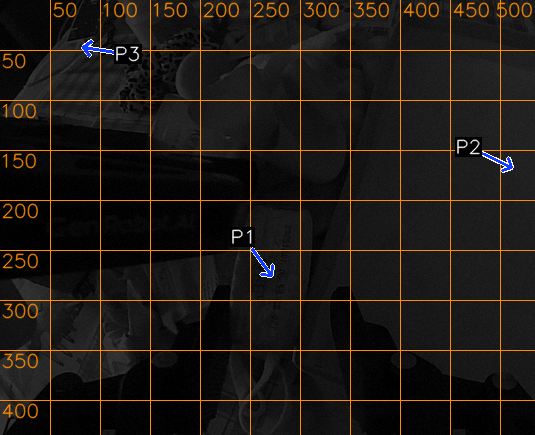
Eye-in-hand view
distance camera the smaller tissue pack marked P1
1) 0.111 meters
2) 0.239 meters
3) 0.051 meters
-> 1
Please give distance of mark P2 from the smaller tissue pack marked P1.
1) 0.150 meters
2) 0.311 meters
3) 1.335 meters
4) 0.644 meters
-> 1
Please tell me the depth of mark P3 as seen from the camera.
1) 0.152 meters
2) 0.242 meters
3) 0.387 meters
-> 3
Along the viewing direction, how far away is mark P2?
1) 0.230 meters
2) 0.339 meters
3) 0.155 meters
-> 3
